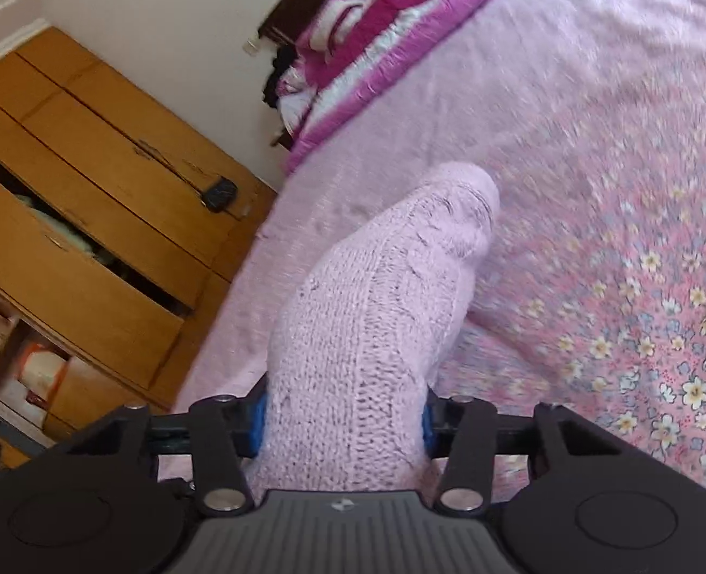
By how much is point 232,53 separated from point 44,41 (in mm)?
1513

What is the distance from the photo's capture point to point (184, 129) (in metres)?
2.396

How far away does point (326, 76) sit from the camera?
1.544 m

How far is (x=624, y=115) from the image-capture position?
217 mm

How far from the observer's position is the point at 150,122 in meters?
2.240

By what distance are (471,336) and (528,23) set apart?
0.540m

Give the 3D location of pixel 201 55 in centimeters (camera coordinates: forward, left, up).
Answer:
(200.7, 90.2, 139.2)

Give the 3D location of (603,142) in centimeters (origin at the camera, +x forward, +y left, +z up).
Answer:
(22.3, -17.1, 9.8)

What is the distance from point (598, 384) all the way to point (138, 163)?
2543 mm

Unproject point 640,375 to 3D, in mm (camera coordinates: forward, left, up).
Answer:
(128, -115, -35)

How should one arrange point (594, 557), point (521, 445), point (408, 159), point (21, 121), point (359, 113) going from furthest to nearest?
point (21, 121)
point (359, 113)
point (408, 159)
point (521, 445)
point (594, 557)

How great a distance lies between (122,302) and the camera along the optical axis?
172.4 cm

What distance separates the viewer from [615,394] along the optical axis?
5.24 inches

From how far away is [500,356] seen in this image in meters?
0.201

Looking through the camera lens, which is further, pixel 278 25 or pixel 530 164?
pixel 278 25

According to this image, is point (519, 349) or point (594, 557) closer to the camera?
point (594, 557)

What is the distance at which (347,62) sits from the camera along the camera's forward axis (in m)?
1.412

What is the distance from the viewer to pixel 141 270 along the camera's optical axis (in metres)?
1.829

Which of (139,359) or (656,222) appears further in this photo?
(139,359)

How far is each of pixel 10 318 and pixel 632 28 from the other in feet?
8.488

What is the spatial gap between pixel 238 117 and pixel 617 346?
8.495 ft

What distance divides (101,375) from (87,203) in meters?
0.920

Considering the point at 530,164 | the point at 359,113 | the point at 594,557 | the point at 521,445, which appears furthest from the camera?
the point at 359,113
